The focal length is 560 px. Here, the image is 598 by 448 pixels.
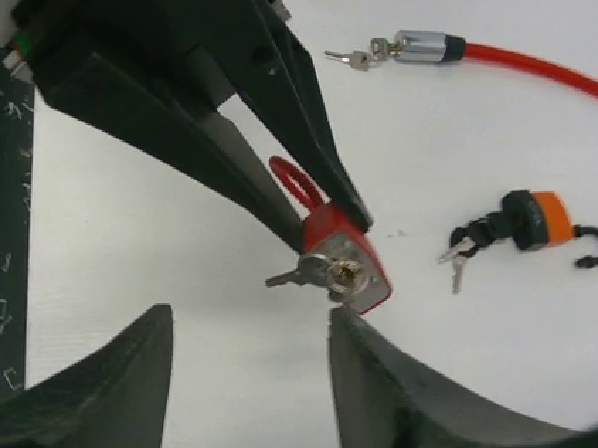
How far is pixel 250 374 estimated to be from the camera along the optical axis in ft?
1.15

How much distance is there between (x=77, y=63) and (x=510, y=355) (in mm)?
356

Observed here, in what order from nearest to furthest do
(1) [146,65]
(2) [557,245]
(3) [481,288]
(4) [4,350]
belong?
(1) [146,65]
(4) [4,350]
(3) [481,288]
(2) [557,245]

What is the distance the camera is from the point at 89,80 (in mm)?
147

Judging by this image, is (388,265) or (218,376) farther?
(388,265)

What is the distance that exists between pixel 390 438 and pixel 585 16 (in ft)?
2.06

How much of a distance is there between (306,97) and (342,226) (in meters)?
0.06

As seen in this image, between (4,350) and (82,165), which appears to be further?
(82,165)

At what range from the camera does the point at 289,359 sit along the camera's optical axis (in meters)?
0.36

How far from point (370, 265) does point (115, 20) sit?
0.11 m

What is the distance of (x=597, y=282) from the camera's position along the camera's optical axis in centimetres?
44.4

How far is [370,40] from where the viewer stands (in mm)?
510

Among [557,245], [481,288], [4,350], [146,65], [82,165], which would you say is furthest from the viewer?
[557,245]

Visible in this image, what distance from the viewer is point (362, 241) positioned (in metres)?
0.19

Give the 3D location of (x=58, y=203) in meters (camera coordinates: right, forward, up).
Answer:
(-0.168, 0.375, 0.014)

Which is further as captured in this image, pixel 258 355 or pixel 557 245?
pixel 557 245

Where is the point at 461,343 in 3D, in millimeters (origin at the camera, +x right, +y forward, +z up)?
(113, 395, -84)

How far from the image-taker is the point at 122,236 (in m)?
0.38

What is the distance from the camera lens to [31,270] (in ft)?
1.15

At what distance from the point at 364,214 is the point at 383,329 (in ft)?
0.64

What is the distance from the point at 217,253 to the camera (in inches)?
15.14

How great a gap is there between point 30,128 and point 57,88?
0.30 m

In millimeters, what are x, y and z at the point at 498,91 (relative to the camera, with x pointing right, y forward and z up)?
(177, 516, 118)
